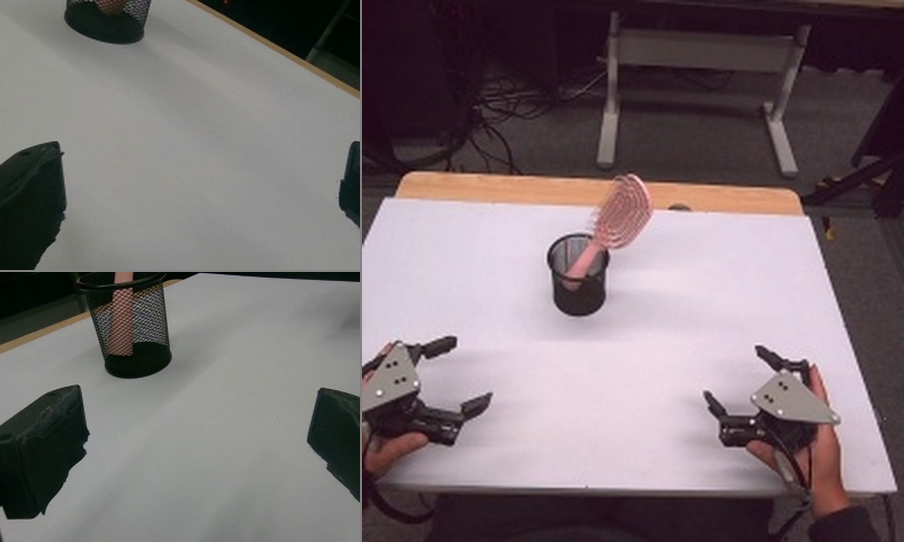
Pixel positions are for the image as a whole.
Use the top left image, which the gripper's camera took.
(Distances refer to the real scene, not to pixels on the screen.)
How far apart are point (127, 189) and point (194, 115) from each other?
98 millimetres

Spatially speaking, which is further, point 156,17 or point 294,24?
point 294,24

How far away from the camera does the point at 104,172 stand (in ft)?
0.575

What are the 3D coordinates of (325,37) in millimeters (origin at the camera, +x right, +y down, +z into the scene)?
(716, -482, 1493)

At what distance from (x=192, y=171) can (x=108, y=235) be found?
71 mm

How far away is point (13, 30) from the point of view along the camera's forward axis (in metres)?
0.261

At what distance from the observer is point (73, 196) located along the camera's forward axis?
15.7 centimetres

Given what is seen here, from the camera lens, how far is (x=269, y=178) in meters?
0.217

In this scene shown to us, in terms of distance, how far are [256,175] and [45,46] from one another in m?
0.202

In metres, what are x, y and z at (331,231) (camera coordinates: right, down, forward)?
(0.097, 0.062, 0.195)

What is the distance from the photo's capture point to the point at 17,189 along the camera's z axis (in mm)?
64

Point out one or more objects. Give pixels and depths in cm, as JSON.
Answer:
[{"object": "cup", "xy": [110, 2], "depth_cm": 27.5}]

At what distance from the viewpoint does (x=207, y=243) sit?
0.161 metres

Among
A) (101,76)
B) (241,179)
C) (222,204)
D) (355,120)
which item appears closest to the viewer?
(222,204)

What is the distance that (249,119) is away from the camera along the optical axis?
26.9cm

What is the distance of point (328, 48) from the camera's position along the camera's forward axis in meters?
1.558

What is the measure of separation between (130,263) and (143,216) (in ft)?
0.089

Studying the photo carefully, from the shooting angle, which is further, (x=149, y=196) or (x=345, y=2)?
(x=345, y=2)
